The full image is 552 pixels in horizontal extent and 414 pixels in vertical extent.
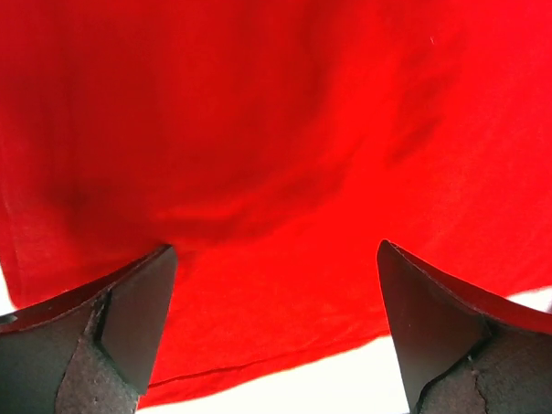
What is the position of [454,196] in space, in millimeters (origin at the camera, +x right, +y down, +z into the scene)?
(95, -5, 188)

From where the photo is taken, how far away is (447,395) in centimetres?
8.7

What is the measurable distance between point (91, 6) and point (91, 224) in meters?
0.07

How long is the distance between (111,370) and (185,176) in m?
0.07

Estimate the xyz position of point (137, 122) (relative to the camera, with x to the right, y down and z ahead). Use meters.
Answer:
(-0.046, -0.028, 0.118)

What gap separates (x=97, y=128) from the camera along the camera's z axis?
11.6 centimetres

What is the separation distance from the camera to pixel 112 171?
12.4 centimetres

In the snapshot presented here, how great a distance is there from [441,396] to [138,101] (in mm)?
122

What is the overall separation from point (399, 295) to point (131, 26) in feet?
0.39

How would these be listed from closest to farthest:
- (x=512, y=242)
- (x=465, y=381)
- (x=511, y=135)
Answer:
1. (x=465, y=381)
2. (x=511, y=135)
3. (x=512, y=242)

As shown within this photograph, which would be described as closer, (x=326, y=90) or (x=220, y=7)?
(x=220, y=7)

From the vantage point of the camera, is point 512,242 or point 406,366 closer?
point 406,366

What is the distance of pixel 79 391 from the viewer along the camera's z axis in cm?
7.8

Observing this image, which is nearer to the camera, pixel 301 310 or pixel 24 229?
pixel 24 229

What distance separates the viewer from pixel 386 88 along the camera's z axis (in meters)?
0.14

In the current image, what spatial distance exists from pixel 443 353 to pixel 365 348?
0.562ft

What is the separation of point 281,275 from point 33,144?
117 mm

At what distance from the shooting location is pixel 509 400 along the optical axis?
66mm

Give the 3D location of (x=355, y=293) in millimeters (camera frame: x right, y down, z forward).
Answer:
(46, 50, 204)

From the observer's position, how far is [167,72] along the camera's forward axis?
113 mm

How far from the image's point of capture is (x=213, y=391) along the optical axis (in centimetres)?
21.2

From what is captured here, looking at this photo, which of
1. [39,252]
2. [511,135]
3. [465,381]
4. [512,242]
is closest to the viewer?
[465,381]

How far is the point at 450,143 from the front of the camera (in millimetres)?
167
